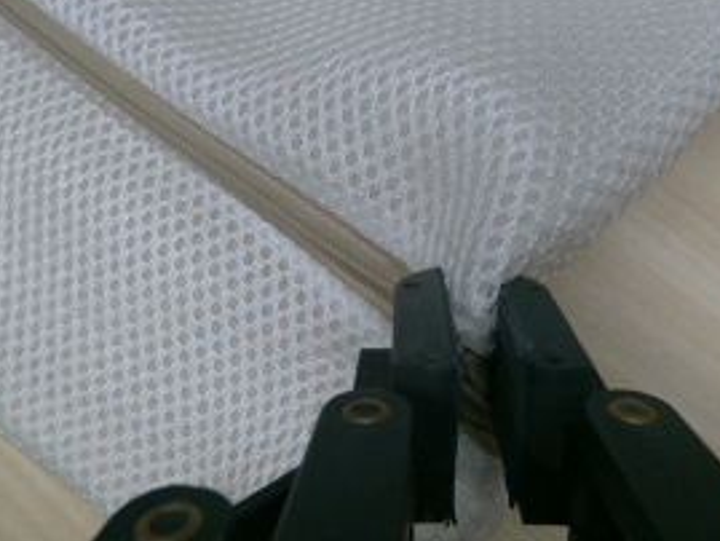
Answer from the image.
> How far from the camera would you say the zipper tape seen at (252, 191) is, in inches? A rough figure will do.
The camera is 6 inches from the zipper tape seen at (252, 191).
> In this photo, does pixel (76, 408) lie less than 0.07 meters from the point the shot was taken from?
no
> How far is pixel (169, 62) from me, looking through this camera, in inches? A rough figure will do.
6 inches.
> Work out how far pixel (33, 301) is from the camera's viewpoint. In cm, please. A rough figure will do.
Its depth is about 17 centimeters.
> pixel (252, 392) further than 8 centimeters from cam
yes
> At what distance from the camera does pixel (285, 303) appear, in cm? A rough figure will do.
It's roughly 14 centimeters from the lens.
